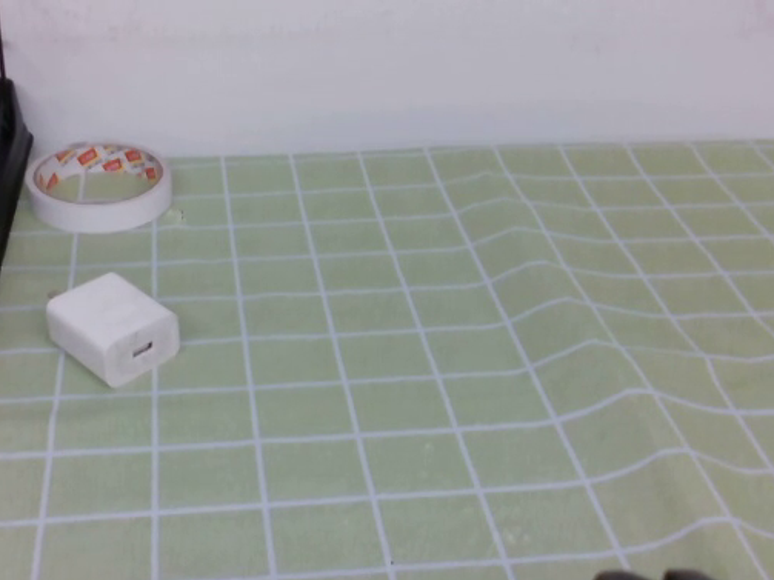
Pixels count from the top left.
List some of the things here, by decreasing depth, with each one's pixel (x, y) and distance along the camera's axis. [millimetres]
1. white tape roll: [43, 174]; 622 mm
2. white power adapter: [108, 325]; 467 mm

